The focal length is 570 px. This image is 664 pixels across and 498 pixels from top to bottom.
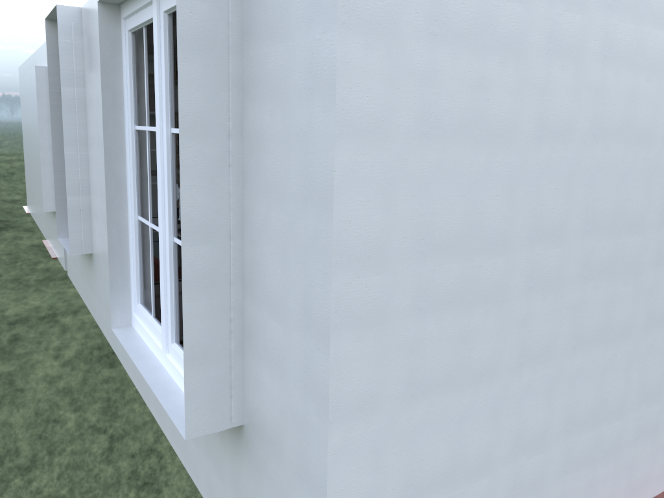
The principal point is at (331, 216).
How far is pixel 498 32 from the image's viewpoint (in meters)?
2.03

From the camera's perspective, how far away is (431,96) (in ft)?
6.28

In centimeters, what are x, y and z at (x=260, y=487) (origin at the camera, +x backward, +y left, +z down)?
(-242, 30, 114)

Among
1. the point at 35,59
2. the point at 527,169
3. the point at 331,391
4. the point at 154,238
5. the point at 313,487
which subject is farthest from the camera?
the point at 35,59

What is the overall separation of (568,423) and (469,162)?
1.41 m

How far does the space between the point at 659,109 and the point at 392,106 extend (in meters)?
1.54

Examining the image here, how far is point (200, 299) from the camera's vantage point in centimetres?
234

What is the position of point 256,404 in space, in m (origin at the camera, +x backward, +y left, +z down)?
(-2.40, 0.32, 0.78)

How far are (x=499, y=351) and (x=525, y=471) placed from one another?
64 centimetres

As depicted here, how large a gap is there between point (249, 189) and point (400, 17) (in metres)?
0.91

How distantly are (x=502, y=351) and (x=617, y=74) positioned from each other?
127 centimetres

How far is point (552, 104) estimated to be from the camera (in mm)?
2243

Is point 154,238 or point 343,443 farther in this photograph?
point 154,238

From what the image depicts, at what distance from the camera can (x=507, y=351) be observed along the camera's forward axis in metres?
2.32

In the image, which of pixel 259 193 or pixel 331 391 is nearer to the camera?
pixel 331 391

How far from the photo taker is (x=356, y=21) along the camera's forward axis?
172cm

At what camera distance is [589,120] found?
2.38 meters

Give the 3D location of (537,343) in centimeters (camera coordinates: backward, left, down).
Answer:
(-242, -87, 54)

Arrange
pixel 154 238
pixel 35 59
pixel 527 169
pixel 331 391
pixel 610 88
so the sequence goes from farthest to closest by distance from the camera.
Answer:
pixel 35 59
pixel 154 238
pixel 610 88
pixel 527 169
pixel 331 391

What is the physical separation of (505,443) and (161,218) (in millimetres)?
1932

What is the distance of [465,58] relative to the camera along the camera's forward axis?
197 centimetres

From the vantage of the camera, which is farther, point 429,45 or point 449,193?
point 449,193

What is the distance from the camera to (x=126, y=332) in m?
3.58
